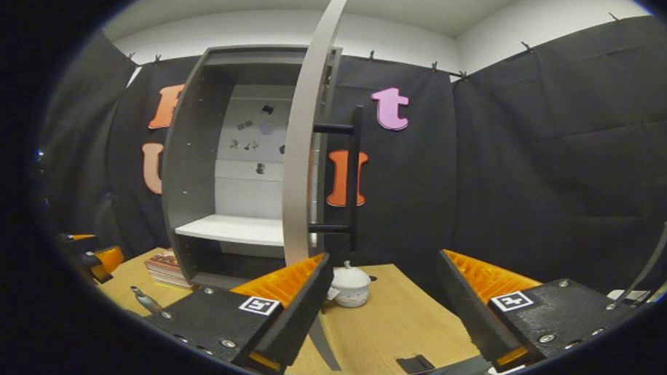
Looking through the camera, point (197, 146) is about 55.7 cm away.
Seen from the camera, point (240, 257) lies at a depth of 77.4 cm.
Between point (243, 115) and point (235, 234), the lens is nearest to point (235, 234).
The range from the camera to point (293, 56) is 50.5 cm.
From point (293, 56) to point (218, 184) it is 58.9 cm.
